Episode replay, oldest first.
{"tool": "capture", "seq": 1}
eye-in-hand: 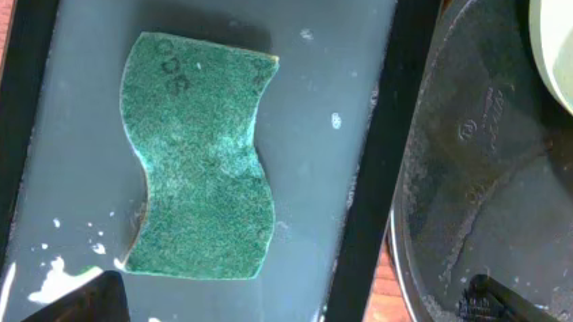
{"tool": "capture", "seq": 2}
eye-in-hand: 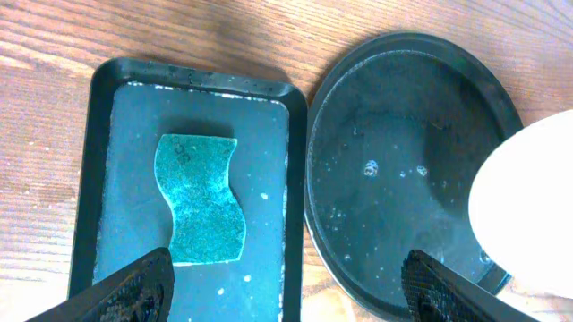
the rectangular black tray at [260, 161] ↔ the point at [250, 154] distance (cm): 1.3
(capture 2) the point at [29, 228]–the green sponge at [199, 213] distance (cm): 13.8
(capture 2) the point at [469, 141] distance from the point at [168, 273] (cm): 42.9
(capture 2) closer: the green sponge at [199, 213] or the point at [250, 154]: green sponge at [199, 213]
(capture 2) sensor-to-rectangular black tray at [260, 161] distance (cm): 30.8
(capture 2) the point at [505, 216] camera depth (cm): 28.5
